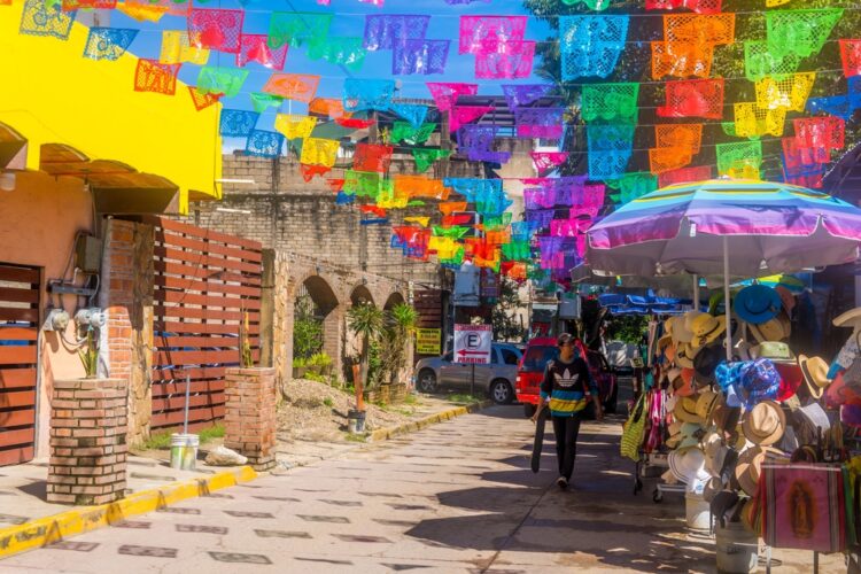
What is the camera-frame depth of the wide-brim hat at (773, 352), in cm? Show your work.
Edge pixels: (750, 350), (794, 356)
Actual size parallel to the image plane: about 33.7 cm
Size in the image = sqrt((794 - 750)^2 + (356 - 350)^2) = 44 px
Focal length: about 930 px
Distance from the camera = focal length * actual size / size in the image = 930 * 33.7 / 44 = 712.3 cm
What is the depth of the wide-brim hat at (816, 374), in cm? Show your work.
Edge pixels: (801, 354), (819, 399)
Actual size parallel to the image plane: about 34.4 cm
Size in the image = sqrt((819 - 801)^2 + (399 - 354)^2) = 48 px
Distance from the camera = focal length * actual size / size in the image = 930 * 34.4 / 48 = 666.5 cm
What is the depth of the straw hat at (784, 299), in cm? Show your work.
Edge pixels: (778, 285), (790, 315)
Actual size parallel to the image plane: about 27.7 cm
Size in the image = sqrt((790 - 778)^2 + (315 - 285)^2) = 32 px
Distance from the camera = focal length * actual size / size in the image = 930 * 27.7 / 32 = 805.0 cm
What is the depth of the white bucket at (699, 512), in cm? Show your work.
Edge pixels: (697, 493), (697, 531)
Actual size parallel to the image plane: about 35.5 cm
Size in the image = 531 - 493 = 38 px
Distance from the camera = focal length * actual size / size in the image = 930 * 35.5 / 38 = 868.8 cm
